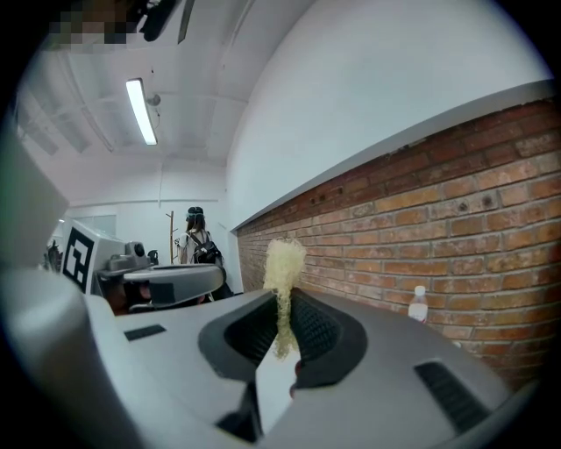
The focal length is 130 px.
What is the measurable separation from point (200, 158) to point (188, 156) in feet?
0.869

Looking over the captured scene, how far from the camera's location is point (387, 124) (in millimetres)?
268

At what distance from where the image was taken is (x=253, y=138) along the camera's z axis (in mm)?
1203

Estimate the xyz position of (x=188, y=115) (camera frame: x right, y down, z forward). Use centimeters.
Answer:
(-150.9, -169.4, 144.8)

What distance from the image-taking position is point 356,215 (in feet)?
1.735

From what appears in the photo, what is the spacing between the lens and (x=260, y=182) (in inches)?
41.20

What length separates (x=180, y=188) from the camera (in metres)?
2.334

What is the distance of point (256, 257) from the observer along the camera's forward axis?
1.639 meters

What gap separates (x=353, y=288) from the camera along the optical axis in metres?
0.533

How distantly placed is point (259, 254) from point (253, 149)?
1167 mm

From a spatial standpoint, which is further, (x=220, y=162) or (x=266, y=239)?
(x=220, y=162)

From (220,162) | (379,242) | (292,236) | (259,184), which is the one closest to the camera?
(379,242)

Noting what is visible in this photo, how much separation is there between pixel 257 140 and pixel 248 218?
0.795m

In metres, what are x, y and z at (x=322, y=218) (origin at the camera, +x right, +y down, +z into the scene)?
(0.199, -0.025, 0.701)

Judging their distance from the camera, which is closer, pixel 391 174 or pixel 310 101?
pixel 391 174

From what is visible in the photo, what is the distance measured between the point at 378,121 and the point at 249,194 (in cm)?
120.3

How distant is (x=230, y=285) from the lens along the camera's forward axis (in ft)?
8.101

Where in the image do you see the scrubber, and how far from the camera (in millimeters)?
[284,263], 99 millimeters
